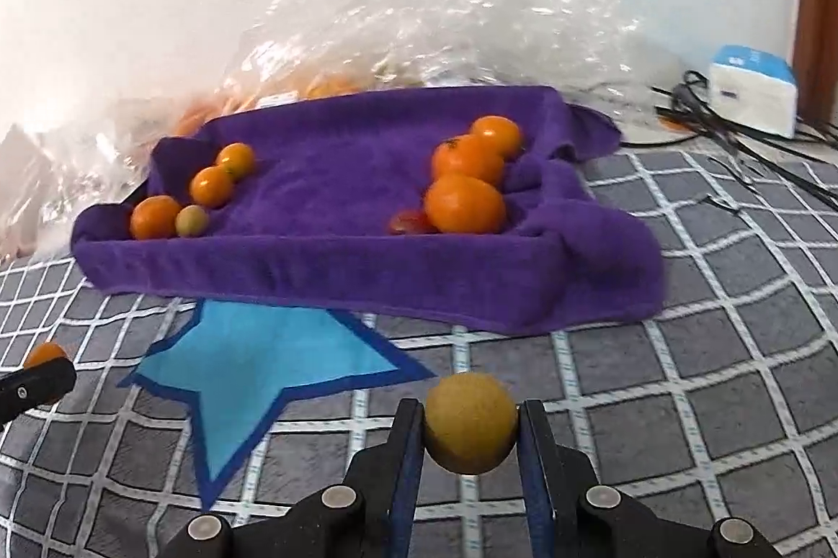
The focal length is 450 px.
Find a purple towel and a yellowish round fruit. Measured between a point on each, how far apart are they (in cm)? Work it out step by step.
Purple towel: pixel (319, 260), depth ≈ 19.5 cm
Yellowish round fruit: pixel (471, 415), depth ≈ 10.8 cm
Gap in the image plane ≈ 8.4 cm
Depth gap = 19.5 − 10.8 = 8.7 cm
Distance = √(gap in the image plane² + depth gap²) = √(8.4² + 8.7²) = 12.1 cm
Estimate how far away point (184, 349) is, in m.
0.201
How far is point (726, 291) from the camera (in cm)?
19.2
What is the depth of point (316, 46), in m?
0.394
